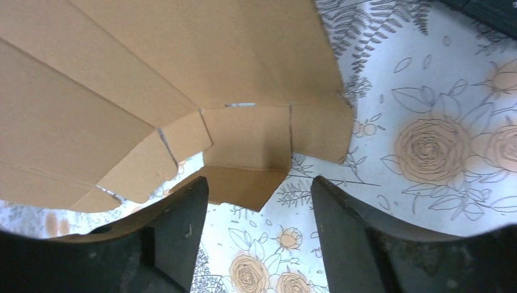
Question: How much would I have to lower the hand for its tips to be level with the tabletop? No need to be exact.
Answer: 64mm

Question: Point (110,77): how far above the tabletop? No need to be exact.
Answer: 81mm

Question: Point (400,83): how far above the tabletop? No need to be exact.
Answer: 0mm

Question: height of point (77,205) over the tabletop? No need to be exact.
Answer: 53mm

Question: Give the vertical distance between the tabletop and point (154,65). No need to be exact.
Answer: 66mm

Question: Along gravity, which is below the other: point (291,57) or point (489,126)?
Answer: Point (489,126)

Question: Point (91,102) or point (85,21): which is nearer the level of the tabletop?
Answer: Point (91,102)

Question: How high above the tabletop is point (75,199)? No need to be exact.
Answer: 57mm

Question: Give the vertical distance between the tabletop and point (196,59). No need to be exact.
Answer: 60mm

